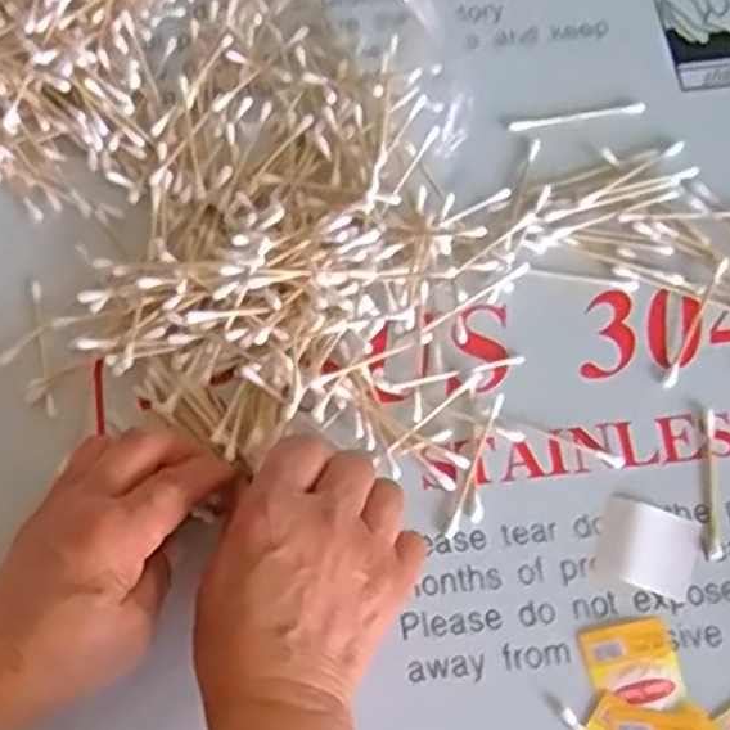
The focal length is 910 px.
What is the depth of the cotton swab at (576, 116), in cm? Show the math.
Endpoints: (507, 128), (645, 107)
True size: about 7.4 cm
Size in pixels = sqrt((645 - 507)^2 + (128 - 107)^2) = 140 px
Distance = focal length * true size / size in pixels = 910 * 7.4 / 140 = 48.1 cm
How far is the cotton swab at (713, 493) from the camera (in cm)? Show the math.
Endpoints: (710, 408), (714, 561)
True size: about 7.1 cm
Size in pixels = sqrt((714 - 710)^2 + (561 - 408)^2) = 153 px
Distance = focal length * true size / size in pixels = 910 * 7.1 / 153 = 42.2 cm
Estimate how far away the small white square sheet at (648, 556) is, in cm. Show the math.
Endpoints: (599, 522), (702, 557)
True size: about 4.9 cm
Size in pixels = sqrt((702 - 599)^2 + (557 - 522)^2) = 109 px
Distance = focal length * true size / size in pixels = 910 * 4.9 / 109 = 40.9 cm
